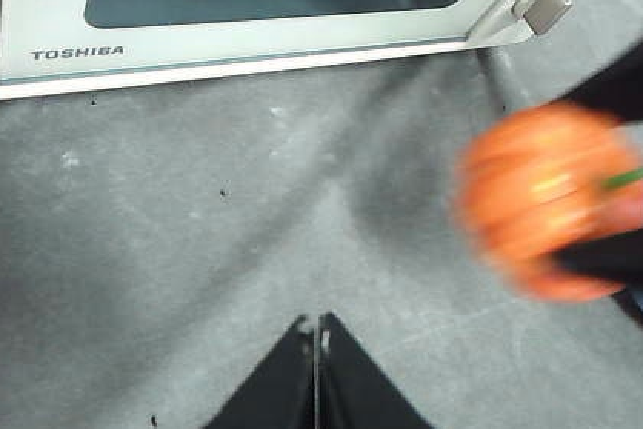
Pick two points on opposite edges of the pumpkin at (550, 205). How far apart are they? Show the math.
Real size: about 8.2 cm
Edge pixels: (550, 103), (550, 299)
Size in the image = 299 - 103 = 196 px
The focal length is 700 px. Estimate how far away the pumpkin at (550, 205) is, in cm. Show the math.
Depth = focal length * real size / size in the image = 700 * 8.2 / 196 = 29.3 cm
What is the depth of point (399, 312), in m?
0.385
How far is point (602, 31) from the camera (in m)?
0.605
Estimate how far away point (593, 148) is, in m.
0.286
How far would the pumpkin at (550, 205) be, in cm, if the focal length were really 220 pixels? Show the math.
Depth = focal length * real size / size in the image = 220 * 8.2 / 196 = 9.2 cm
